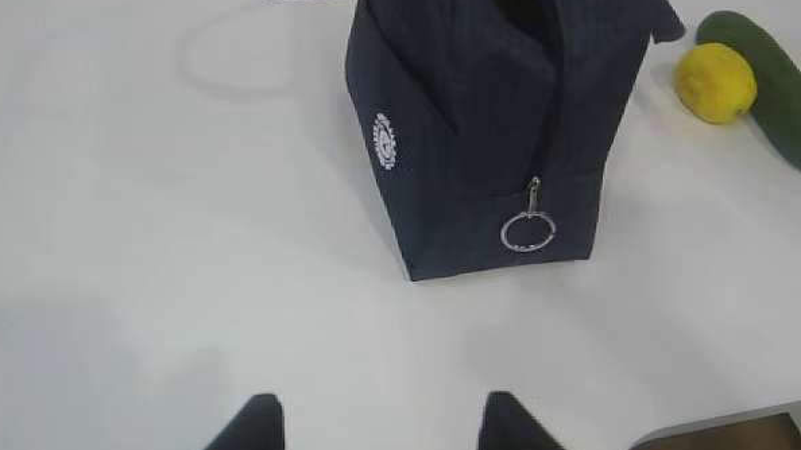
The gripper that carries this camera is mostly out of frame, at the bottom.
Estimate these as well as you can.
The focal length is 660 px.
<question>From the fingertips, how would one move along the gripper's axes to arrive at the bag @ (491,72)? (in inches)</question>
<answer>You'd move 2.1 in right, 1.8 in up and 8.5 in forward.</answer>
